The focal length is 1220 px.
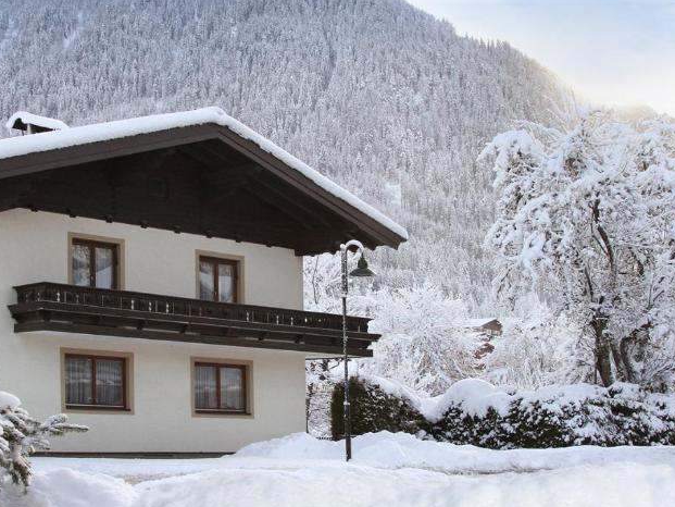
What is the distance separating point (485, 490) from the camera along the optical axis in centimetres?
1501

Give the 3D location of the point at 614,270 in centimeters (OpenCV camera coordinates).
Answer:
(722, 44, 3221)

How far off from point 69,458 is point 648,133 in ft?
60.6

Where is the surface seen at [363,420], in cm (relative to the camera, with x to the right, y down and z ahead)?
(63, 403, 2956)

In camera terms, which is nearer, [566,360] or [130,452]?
[130,452]

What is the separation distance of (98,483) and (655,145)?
22.1 m

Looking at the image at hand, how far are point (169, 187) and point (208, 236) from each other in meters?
1.58

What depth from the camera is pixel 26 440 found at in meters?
14.1

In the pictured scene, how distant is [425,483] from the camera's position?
16.7 m

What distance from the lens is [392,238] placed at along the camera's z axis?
1186 inches

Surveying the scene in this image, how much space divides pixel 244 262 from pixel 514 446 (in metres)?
7.82

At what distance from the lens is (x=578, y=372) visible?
3501 cm

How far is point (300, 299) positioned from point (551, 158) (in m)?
8.15

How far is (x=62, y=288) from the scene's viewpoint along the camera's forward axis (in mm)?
23063

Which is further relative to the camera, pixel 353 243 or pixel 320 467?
pixel 353 243

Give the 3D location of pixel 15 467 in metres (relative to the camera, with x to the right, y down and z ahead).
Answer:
(-3.70, 2.46, 13.84)

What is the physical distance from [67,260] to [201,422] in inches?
197

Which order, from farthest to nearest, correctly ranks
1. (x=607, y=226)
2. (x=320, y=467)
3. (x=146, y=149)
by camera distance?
(x=607, y=226)
(x=146, y=149)
(x=320, y=467)

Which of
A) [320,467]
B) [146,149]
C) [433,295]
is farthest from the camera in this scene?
[433,295]

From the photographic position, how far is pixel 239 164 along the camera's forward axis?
88.5 feet

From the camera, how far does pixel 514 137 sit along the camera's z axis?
3367 cm

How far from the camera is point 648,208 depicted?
105 ft

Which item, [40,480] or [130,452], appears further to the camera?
[130,452]
